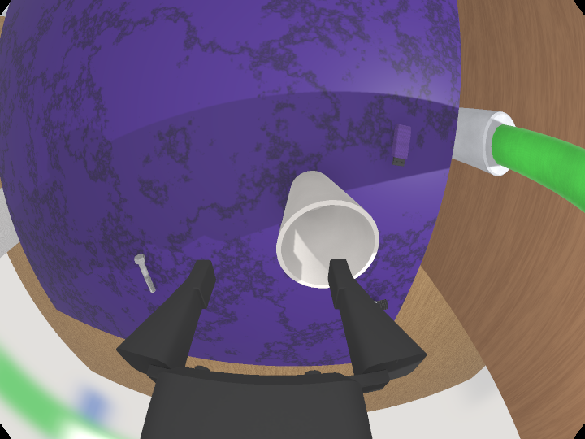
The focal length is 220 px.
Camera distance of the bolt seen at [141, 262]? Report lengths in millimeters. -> around 262 mm
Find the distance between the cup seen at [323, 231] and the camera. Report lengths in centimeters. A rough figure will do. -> around 21 cm
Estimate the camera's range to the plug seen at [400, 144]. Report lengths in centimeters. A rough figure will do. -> around 20 cm
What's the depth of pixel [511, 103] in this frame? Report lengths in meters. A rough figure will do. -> around 0.30 m
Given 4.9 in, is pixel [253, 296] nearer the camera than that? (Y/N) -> N
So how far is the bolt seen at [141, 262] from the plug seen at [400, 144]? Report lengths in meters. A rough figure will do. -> around 0.36 m
